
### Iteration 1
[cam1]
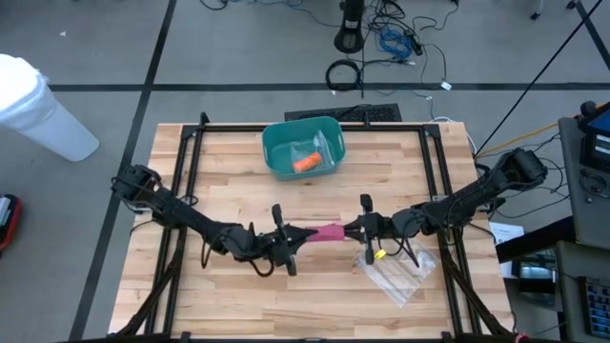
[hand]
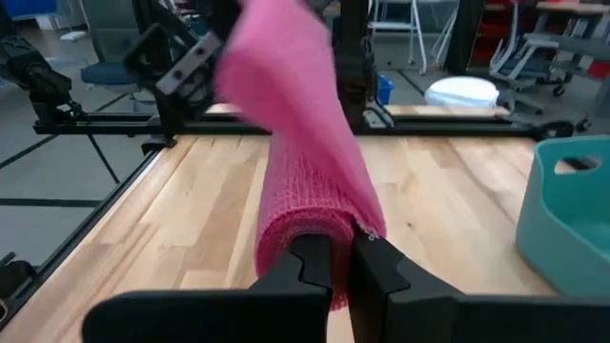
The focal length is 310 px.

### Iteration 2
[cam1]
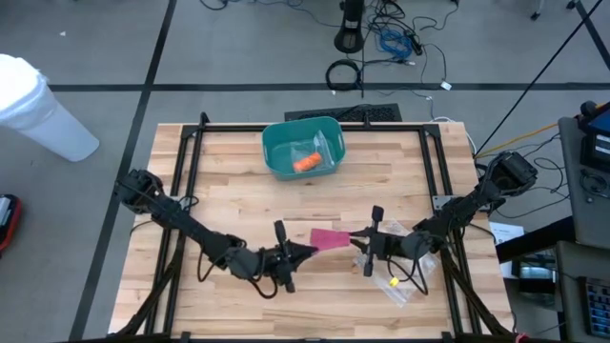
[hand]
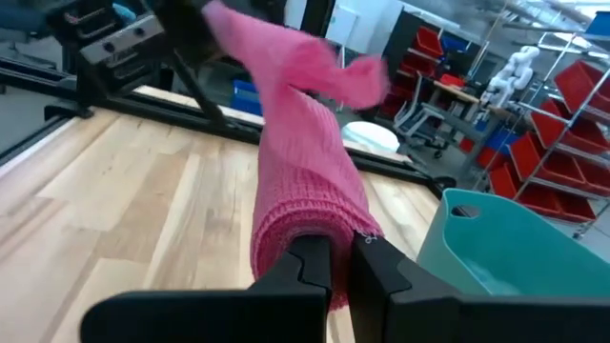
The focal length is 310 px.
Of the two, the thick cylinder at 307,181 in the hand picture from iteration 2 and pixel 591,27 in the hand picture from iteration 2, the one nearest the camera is the thick cylinder at 307,181 in the hand picture from iteration 2.
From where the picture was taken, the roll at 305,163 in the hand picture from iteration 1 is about eleven centimetres away.
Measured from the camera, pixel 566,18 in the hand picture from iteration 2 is three hundred ninety-four centimetres away.
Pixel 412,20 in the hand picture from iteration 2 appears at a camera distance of three hundred eighty-one centimetres.
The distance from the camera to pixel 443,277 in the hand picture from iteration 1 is thirty-two centimetres.
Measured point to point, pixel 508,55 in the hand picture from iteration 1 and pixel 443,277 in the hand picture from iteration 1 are three hundred forty-two centimetres apart.
